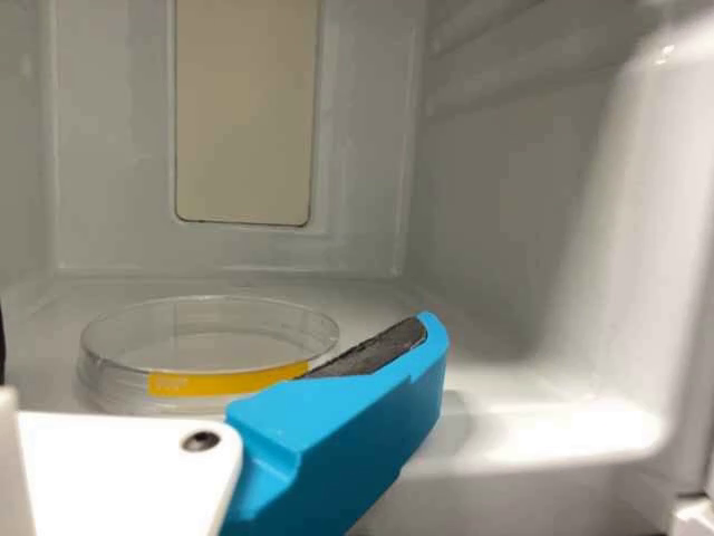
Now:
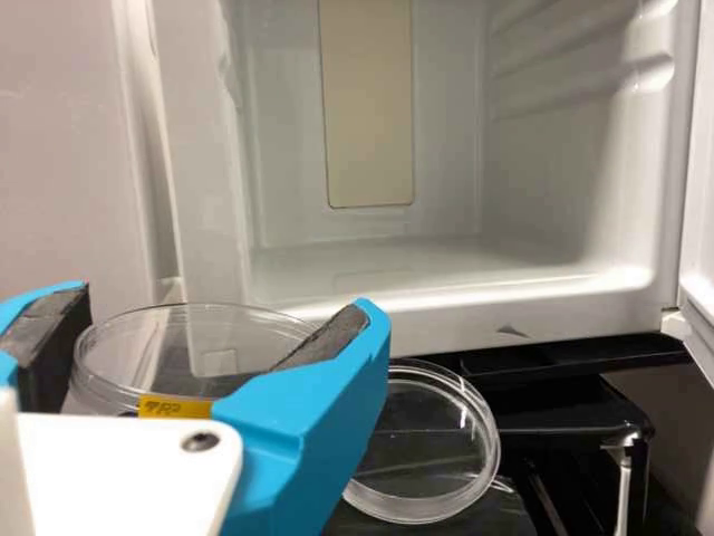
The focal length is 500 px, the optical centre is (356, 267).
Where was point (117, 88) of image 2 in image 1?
out of view
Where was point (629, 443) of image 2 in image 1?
out of view
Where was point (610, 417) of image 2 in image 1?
out of view
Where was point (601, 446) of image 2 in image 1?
out of view
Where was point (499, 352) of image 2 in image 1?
out of view
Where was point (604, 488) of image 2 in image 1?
out of view
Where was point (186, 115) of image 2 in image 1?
out of view
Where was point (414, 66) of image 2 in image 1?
out of view
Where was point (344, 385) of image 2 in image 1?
on the gripper
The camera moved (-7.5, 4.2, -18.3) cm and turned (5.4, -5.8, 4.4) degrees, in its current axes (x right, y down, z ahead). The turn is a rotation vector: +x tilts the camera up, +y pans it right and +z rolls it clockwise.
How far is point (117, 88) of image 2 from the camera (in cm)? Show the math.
In image 1: out of view, so can't triangulate
Depth ≈ 29.3 cm
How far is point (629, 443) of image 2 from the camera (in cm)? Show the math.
In image 1: out of view, so can't triangulate
Depth ≈ 29.5 cm
